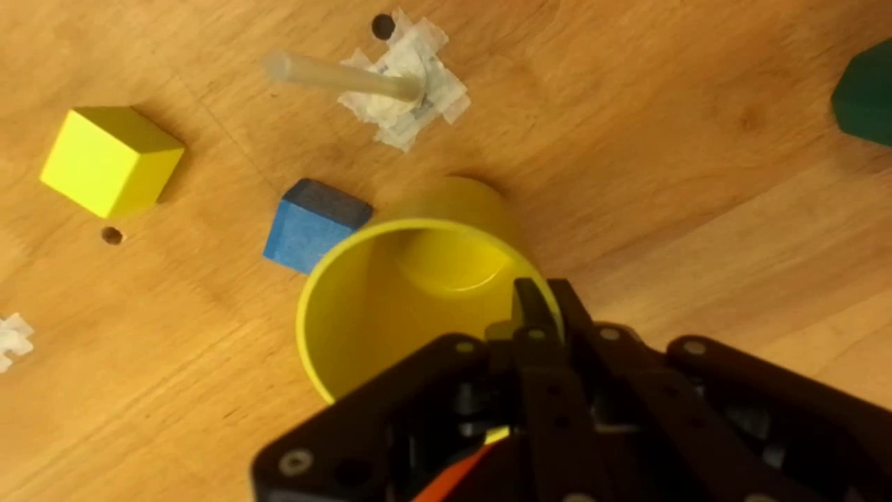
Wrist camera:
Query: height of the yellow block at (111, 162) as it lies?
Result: 29 mm
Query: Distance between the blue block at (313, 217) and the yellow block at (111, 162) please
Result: 78 mm
